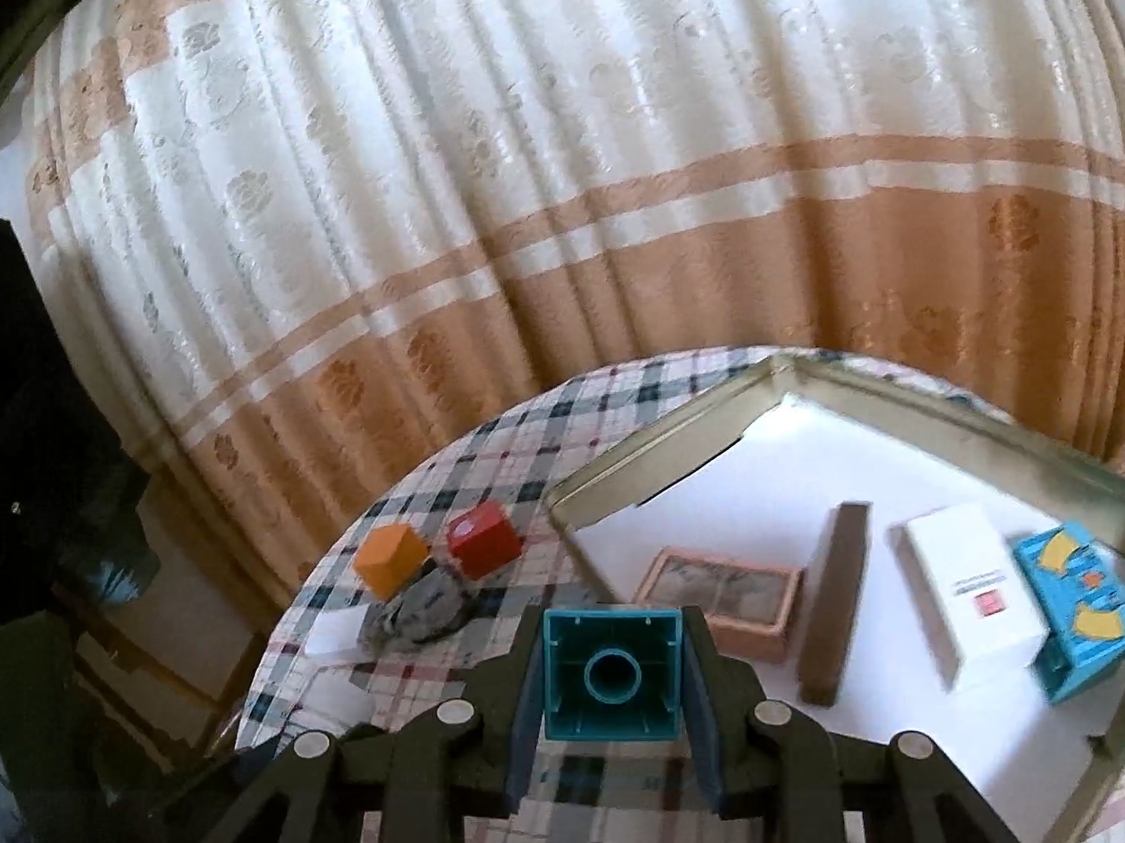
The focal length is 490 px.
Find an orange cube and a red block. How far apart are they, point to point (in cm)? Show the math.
Orange cube: pixel (390, 555), depth ~ 30.6 cm
Red block: pixel (482, 540), depth ~ 30.5 cm
Difference across the image ~ 6.8 cm
Depth difference = 30.6 - 30.5 = 0.1 cm
Straight-line distance = sqrt(difference across the image**2 + depth difference**2) = sqrt(6.8**2 + 0.1**2) = 6.8 cm
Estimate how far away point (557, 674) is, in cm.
10.6
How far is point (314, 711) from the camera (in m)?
0.152
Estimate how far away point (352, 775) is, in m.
0.061
